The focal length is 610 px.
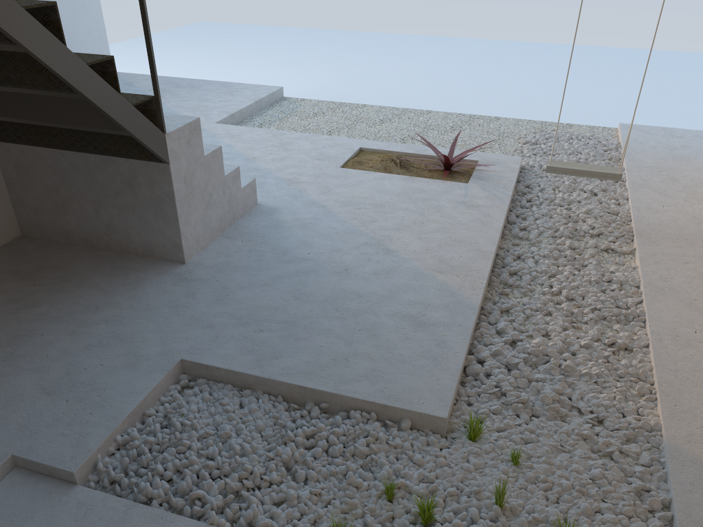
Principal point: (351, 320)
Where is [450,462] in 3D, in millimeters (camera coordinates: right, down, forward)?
(376, 539, 2299)

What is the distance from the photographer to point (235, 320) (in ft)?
9.67

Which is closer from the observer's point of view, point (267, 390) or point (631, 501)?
point (631, 501)

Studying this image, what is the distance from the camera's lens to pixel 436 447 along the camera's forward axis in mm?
2358

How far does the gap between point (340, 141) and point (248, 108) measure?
61.9 inches

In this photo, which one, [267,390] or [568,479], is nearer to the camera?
[568,479]

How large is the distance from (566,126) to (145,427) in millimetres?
5411

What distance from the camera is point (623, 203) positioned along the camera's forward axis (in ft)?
14.6

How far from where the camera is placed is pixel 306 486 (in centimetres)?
220

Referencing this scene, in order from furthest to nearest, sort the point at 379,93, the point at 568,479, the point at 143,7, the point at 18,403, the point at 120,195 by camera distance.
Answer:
1. the point at 379,93
2. the point at 120,195
3. the point at 143,7
4. the point at 18,403
5. the point at 568,479

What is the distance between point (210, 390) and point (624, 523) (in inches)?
66.8

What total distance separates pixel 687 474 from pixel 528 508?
0.64 meters

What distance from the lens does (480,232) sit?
12.5 feet

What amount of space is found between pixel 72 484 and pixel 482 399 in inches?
64.7

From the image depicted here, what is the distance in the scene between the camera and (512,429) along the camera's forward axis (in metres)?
2.45

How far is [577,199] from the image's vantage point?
452 cm

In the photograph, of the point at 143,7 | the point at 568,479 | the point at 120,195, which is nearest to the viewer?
the point at 568,479

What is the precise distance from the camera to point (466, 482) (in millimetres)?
2225

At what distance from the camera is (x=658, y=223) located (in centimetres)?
411

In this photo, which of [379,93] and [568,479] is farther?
[379,93]

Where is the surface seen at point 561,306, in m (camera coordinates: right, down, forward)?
(1.13, -0.08, 3.25)

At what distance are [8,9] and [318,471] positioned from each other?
6.33 feet

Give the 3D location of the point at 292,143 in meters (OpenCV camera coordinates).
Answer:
(-0.52, -1.55, 5.30)
